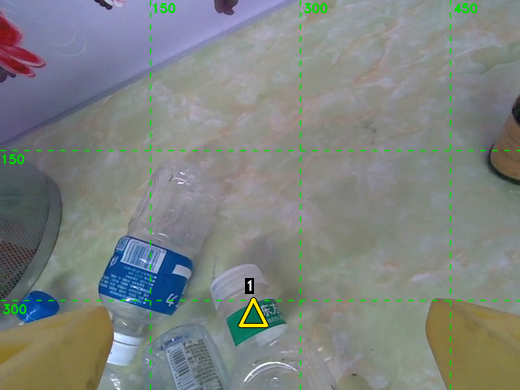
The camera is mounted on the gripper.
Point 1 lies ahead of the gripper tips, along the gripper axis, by 9 cm.
